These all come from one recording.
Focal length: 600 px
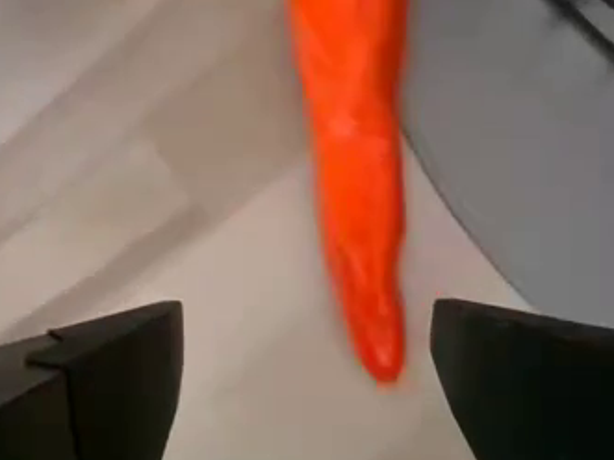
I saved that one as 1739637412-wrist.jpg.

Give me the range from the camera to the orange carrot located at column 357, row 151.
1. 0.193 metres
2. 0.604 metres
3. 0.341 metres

1. 0.193 metres

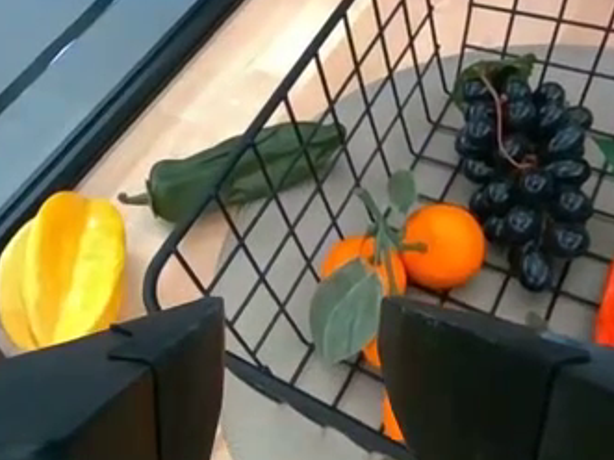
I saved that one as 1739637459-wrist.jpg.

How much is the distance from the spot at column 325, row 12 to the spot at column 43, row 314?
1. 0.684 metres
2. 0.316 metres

2. 0.316 metres

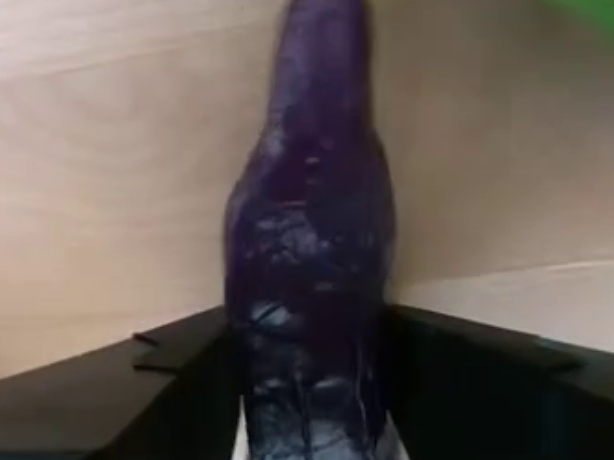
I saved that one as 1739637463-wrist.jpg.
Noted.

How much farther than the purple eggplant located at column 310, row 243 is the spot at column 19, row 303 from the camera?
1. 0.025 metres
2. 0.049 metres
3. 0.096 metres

1. 0.025 metres

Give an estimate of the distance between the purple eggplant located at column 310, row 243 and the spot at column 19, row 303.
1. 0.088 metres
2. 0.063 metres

2. 0.063 metres

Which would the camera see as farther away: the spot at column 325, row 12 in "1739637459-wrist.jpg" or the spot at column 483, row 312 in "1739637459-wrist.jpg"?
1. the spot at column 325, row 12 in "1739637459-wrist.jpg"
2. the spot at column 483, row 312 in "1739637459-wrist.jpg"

1. the spot at column 325, row 12 in "1739637459-wrist.jpg"

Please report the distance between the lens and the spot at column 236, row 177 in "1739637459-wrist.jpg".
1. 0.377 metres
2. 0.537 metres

1. 0.377 metres

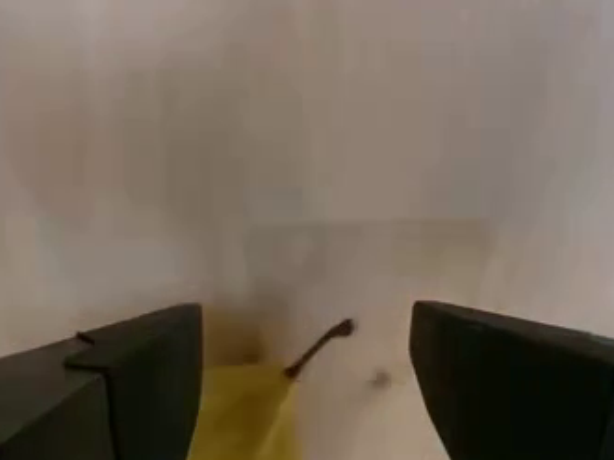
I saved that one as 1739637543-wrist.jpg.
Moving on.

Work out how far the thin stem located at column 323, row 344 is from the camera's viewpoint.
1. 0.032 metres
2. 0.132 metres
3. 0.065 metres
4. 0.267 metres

2. 0.132 metres

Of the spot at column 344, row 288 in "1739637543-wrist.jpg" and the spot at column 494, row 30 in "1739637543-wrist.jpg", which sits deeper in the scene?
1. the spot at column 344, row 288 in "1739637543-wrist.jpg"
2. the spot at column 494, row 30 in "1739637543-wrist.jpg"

1. the spot at column 344, row 288 in "1739637543-wrist.jpg"

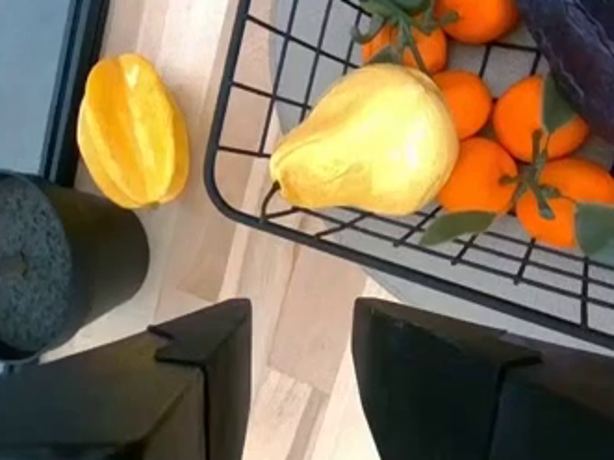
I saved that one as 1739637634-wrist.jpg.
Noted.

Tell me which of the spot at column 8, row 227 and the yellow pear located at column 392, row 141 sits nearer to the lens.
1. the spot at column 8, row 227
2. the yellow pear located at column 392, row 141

2. the yellow pear located at column 392, row 141

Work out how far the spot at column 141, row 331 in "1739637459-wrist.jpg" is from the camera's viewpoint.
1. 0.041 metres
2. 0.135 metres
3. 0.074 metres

3. 0.074 metres

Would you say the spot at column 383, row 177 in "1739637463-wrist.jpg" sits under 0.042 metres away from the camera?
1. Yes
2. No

2. No

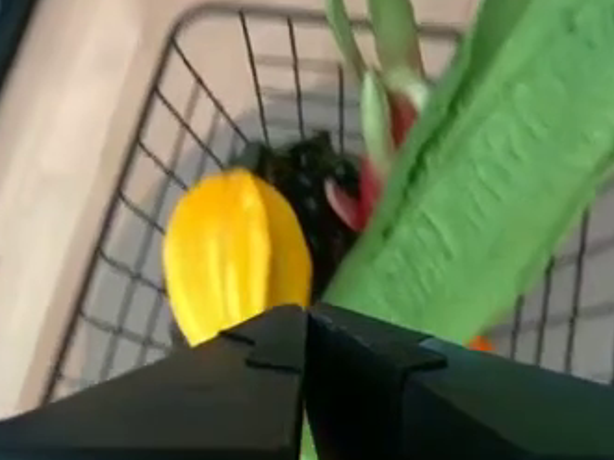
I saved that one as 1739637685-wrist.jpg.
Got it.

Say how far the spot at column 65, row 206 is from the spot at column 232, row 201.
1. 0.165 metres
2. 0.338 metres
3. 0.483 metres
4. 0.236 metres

1. 0.165 metres

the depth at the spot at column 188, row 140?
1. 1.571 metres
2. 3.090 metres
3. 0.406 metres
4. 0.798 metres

3. 0.406 metres

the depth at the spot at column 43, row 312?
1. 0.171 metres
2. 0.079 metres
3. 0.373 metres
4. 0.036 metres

3. 0.373 metres

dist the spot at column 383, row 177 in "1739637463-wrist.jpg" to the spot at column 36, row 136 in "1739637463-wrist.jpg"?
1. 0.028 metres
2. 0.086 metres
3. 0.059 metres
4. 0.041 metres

3. 0.059 metres

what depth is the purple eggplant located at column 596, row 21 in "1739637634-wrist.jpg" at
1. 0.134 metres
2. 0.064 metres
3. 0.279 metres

3. 0.279 metres

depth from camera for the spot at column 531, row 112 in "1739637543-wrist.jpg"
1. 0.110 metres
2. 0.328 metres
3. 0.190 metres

1. 0.110 metres

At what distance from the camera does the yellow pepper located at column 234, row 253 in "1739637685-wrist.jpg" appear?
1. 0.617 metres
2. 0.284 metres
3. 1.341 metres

2. 0.284 metres

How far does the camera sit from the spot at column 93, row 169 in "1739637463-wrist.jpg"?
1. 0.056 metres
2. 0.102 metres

2. 0.102 metres

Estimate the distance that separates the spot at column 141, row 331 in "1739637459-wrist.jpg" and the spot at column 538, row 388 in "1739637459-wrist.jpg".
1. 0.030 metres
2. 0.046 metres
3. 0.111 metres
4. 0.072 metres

2. 0.046 metres

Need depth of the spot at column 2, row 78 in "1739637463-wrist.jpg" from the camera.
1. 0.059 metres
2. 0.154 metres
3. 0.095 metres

3. 0.095 metres

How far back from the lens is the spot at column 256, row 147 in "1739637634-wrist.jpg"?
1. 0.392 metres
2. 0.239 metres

1. 0.392 metres

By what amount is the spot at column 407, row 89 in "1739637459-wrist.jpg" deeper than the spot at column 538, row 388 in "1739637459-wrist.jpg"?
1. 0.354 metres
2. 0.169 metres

1. 0.354 metres

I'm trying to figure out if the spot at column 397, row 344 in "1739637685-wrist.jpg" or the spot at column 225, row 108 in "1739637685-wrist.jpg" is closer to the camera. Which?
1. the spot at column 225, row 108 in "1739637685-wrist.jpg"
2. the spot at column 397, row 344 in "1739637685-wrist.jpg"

2. the spot at column 397, row 344 in "1739637685-wrist.jpg"

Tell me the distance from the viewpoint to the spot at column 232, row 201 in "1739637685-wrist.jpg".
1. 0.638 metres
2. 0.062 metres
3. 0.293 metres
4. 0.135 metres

3. 0.293 metres

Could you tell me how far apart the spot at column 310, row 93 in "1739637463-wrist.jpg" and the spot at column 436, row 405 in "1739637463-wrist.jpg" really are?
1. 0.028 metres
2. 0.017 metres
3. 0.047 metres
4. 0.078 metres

3. 0.047 metres

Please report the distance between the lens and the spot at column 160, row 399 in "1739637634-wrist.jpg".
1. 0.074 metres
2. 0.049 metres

2. 0.049 metres

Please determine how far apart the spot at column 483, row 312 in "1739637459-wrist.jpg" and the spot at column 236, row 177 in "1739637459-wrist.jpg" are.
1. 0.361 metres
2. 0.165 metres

2. 0.165 metres

